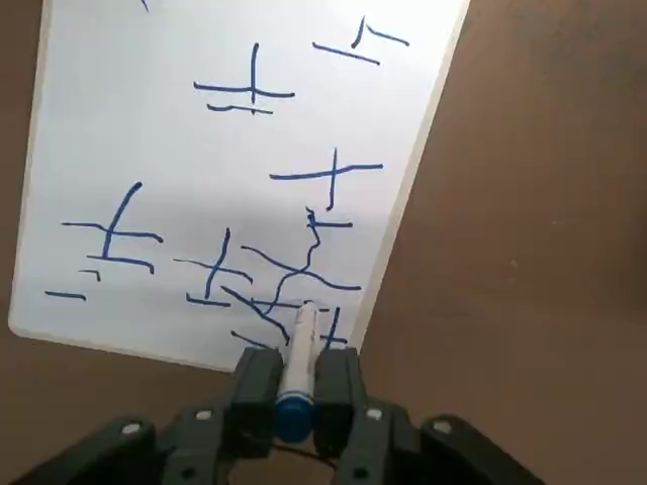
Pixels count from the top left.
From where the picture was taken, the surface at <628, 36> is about 10 inches away.
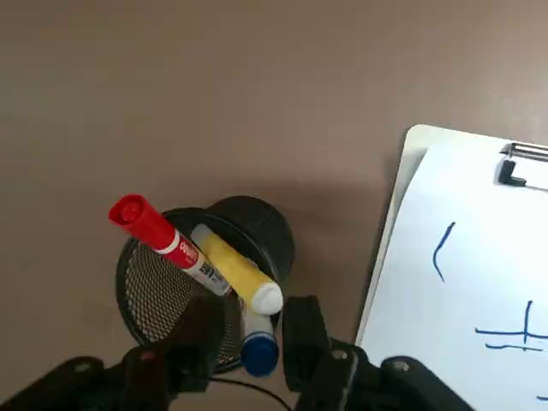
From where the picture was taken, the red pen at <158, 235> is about 6 inches away.
